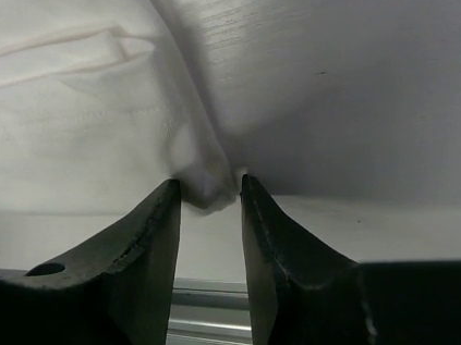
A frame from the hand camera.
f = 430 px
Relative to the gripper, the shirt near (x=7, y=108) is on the left.
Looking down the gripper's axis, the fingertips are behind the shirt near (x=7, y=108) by 2.5 centimeters.
